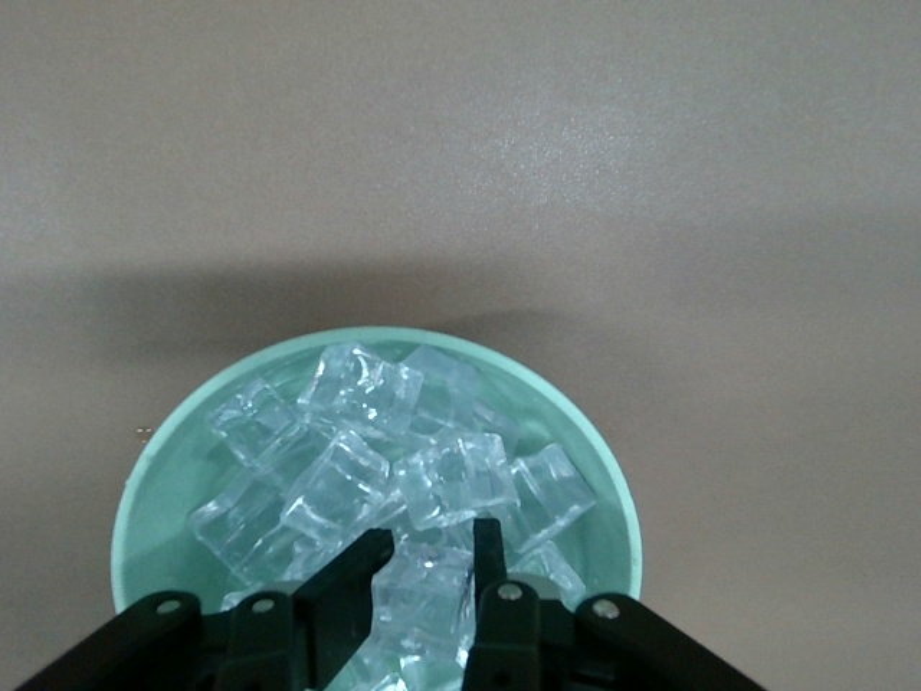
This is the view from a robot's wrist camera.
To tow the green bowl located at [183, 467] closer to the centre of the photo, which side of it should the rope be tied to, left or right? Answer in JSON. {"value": "right"}
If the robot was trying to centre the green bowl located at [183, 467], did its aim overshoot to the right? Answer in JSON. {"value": "yes"}
